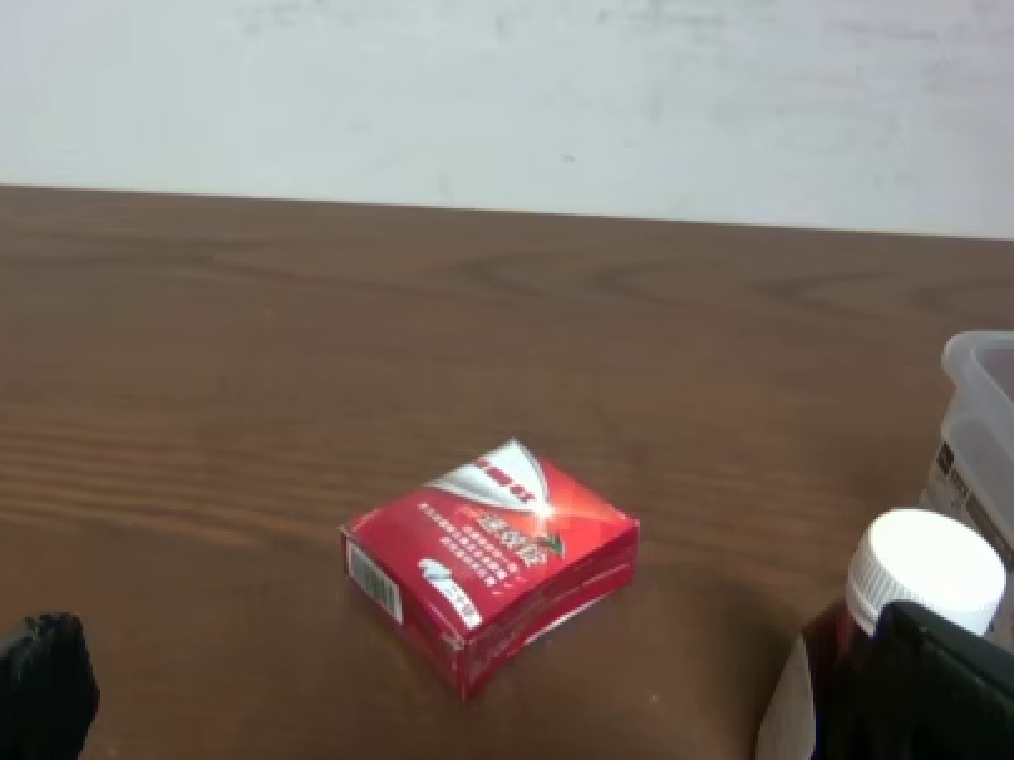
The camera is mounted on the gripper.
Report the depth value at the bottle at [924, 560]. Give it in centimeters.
I'd say 18.3 centimeters.
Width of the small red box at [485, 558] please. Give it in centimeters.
The small red box at [485, 558]: about 8.6 centimeters.
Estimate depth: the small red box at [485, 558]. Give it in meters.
Roughly 0.278 meters.
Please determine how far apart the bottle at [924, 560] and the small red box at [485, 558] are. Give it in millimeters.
The distance is about 137 millimeters.
